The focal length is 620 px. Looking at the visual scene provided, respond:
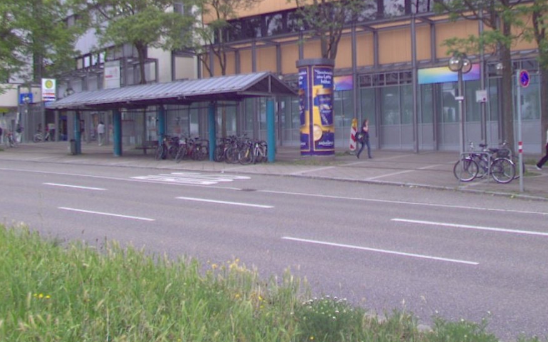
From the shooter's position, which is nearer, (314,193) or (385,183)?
(314,193)

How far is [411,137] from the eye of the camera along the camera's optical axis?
3217cm

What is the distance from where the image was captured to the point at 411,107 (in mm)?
32132

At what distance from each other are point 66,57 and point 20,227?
3241 centimetres

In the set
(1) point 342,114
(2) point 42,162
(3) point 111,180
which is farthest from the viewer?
(1) point 342,114

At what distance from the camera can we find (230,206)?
45.5 ft

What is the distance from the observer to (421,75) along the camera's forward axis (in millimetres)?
28848

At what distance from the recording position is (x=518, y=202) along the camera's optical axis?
14.1 m

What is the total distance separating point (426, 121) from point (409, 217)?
2081cm

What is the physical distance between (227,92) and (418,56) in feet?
38.5

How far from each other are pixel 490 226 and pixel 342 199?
5.33 meters

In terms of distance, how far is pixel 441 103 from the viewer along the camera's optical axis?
3089 centimetres

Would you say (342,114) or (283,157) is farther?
(342,114)

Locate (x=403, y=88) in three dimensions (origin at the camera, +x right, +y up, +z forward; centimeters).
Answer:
(680, 422, 3216)

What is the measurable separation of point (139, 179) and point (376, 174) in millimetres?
8244

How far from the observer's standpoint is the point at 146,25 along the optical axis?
28780 mm

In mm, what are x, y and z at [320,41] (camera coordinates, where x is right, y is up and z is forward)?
(2226, 5917, 28894)

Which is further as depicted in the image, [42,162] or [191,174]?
[42,162]

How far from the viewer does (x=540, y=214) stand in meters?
12.4

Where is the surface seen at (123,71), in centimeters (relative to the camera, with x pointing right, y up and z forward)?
(-1007, 656, 4238)

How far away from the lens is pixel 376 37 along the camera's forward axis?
1292 inches

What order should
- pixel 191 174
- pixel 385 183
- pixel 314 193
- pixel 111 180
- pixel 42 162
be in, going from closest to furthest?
1. pixel 314 193
2. pixel 385 183
3. pixel 111 180
4. pixel 191 174
5. pixel 42 162

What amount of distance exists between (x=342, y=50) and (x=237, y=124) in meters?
8.65
